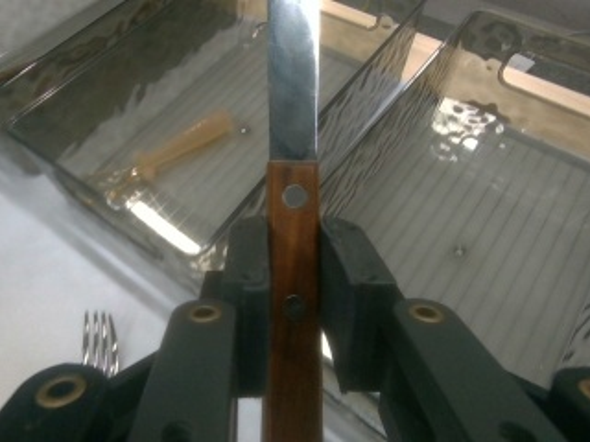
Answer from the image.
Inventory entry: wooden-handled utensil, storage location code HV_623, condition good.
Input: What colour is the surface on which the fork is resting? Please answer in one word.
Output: White
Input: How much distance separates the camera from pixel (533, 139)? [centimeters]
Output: 32.4 cm.
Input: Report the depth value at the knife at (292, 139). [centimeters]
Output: 9.2 cm.
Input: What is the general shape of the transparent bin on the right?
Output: The transparent bin on the right is rectangular.
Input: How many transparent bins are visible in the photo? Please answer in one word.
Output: Two
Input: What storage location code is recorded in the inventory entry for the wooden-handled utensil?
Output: The recorded storage location code is HV_623.
